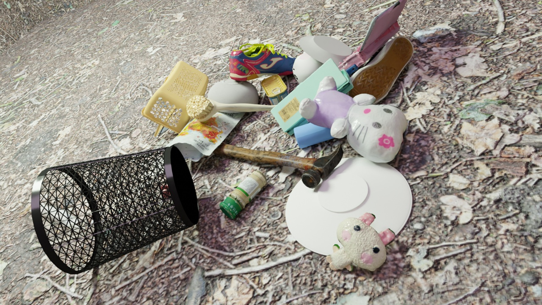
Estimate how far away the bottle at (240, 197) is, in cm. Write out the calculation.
Opposite edges: (262, 174), (224, 214)
True size across the view ≈ 11.1 cm
Size in pixels = √((262 - 224)² + (214 - 174)²) = 55 px
Focal length ≈ 390 px
Depth = focal length × true size / size in pixels = 390 × 11.1 / 55 = 78.7 cm
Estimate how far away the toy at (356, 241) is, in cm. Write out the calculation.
Opposite edges: (326, 260), (395, 234)
True size across the view ≈ 11.4 cm
Size in pixels = √((395 - 326)² + (260 - 234)²) = 74 px
Depth = focal length × true size / size in pixels = 390 × 11.4 / 74 = 60.1 cm
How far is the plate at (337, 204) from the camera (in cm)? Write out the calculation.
Opposite edges: (285, 206), (411, 206)
True size across the view ≈ 22.8 cm
Size in pixels = 411 - 285 = 126 px
Depth = focal length × true size / size in pixels = 390 × 22.8 / 126 = 70.6 cm
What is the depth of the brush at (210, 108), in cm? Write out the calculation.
Opposite edges: (190, 98), (271, 109)
True size across the view ≈ 19.9 cm
Size in pixels = √((271 - 190)² + (109 - 98)²) = 82 px
Depth = focal length × true size / size in pixels = 390 × 19.9 / 82 = 94.6 cm
